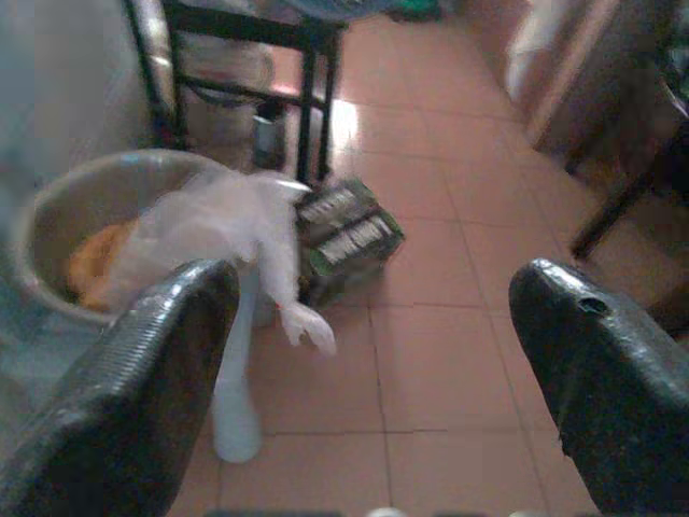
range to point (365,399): 82.1 cm
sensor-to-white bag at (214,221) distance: 46.3 cm
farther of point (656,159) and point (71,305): Point (656,159)
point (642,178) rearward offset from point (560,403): 85.5 cm
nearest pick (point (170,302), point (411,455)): Point (170,302)
